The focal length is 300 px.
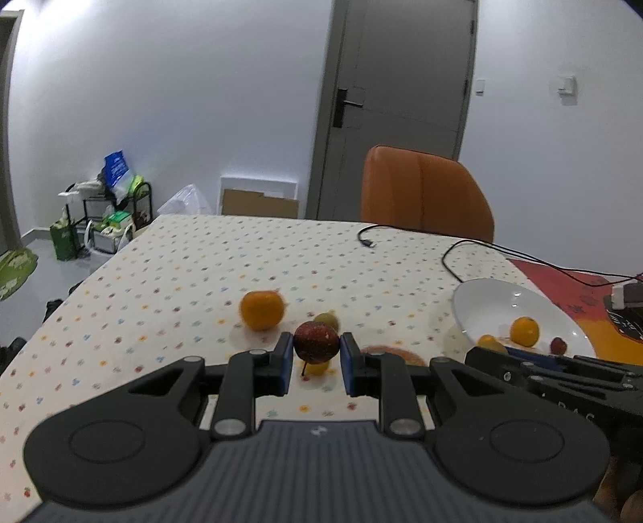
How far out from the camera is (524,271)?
0.507 metres

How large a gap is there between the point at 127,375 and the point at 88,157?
2.093 meters

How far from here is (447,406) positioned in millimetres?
71

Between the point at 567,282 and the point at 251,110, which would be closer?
the point at 567,282

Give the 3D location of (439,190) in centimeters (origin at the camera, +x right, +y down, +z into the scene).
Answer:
(33.3, -21.5, 75.9)

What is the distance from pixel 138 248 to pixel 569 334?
0.616 meters

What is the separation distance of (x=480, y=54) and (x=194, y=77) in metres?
1.705

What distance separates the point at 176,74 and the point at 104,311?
170.5cm

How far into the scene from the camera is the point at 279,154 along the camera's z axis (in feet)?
5.340

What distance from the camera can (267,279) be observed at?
1.200ft

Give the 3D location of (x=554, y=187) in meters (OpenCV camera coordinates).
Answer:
(0.928, -0.319, 0.869)

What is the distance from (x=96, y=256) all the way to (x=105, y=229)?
16.4 centimetres

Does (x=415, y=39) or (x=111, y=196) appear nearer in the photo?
(x=415, y=39)

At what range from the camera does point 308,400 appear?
0.216 meters

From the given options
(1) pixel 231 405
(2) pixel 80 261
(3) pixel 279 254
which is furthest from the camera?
(2) pixel 80 261

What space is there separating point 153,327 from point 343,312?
0.659 feet

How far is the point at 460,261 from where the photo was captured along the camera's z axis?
48.7 cm

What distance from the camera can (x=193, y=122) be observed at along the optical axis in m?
1.492

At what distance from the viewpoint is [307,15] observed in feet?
4.023

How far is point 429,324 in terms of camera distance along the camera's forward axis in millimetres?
318

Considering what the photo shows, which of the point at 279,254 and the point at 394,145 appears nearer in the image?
the point at 279,254

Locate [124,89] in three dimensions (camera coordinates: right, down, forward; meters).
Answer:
(-1.208, -1.116, 1.321)

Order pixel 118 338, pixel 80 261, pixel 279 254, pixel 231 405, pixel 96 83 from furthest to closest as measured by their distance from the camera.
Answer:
1. pixel 80 261
2. pixel 96 83
3. pixel 279 254
4. pixel 118 338
5. pixel 231 405
